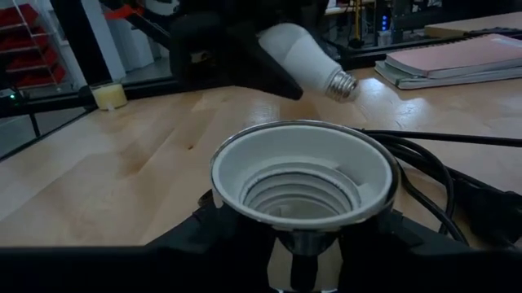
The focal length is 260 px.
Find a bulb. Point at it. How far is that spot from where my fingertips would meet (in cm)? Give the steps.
Where the fingertips would meet: at (286, 192), depth: about 10.9 cm
Bulb: at (287, 41), depth: about 22.3 cm
Forward = object depth - fingertip depth = 22.3 - 10.9 = 11.4 cm
Right of the fingertips: about 1.2 cm
Down from the fingertips: about -10.8 cm
Straight-line distance = sqrt(forward^2 + right^2 + down^2) = sqrt(11.4^2 + 1.2^2 + (-10.8)^2) = 15.7 cm
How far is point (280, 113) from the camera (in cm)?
32.7
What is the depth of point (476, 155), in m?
0.186
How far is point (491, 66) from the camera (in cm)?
31.2
